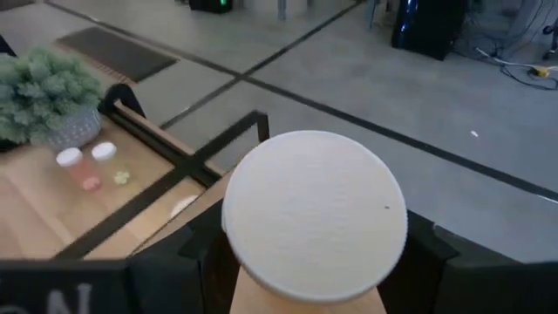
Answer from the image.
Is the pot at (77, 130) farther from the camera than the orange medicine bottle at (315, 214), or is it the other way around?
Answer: Looking at the pot at (77, 130) and the orange medicine bottle at (315, 214), the one further back is the pot.
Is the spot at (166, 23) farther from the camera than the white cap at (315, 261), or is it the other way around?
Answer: Looking at the spot at (166, 23) and the white cap at (315, 261), the one further back is the spot at (166, 23).
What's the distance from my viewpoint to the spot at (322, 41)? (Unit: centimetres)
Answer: The estimated depth of the spot at (322, 41) from the camera is 257.8 cm.
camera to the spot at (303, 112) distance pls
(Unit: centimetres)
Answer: Relative to the camera, the spot at (303, 112) sits at a depth of 183.7 cm.
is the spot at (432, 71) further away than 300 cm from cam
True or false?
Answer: false
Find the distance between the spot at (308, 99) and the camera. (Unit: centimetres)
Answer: From the viewpoint of this photo, the spot at (308, 99) is 193.6 cm away.
